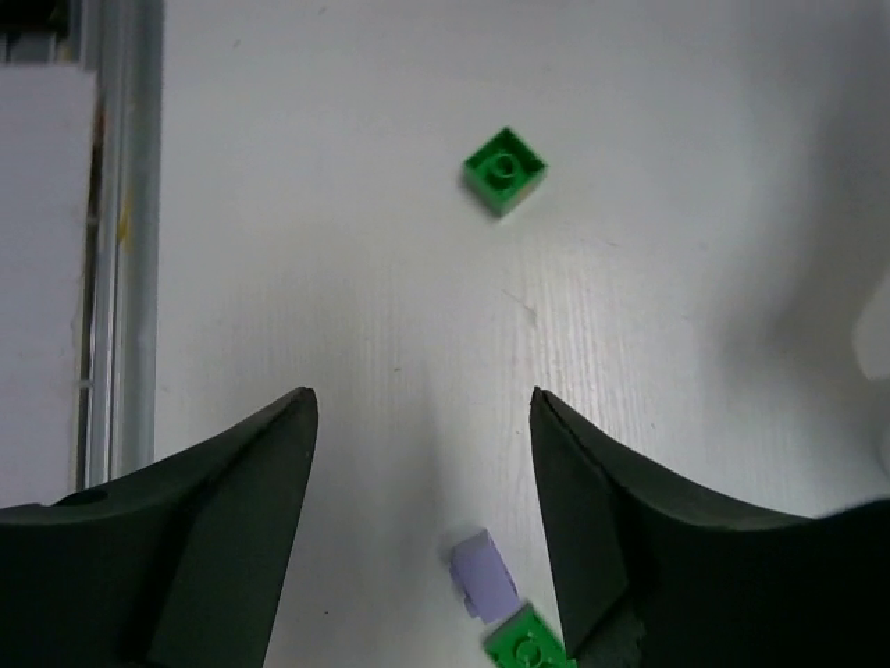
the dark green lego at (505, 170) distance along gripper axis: 17.6 centimetres
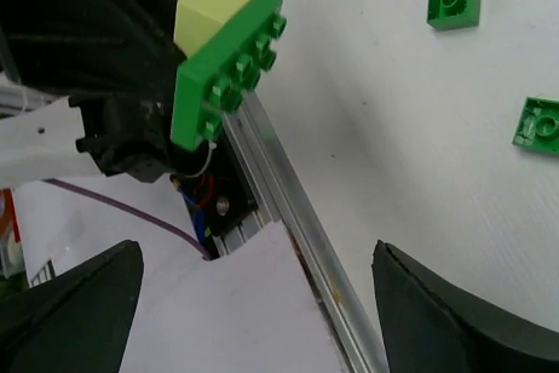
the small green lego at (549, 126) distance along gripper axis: 14.5 centimetres
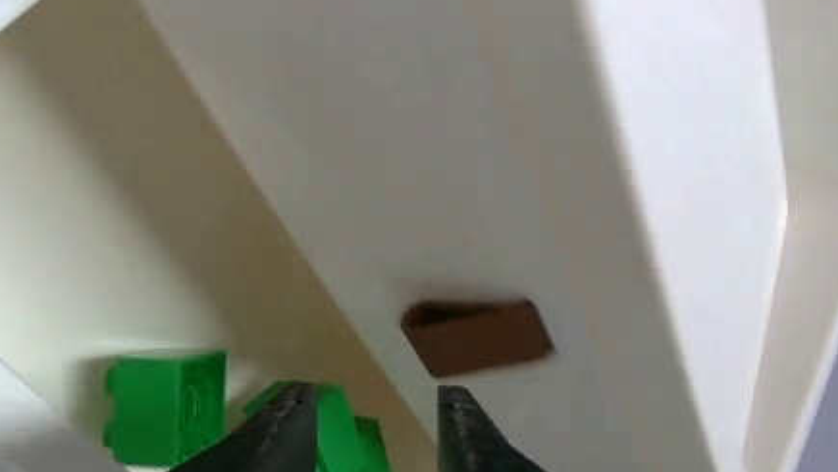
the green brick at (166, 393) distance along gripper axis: 3.6 centimetres
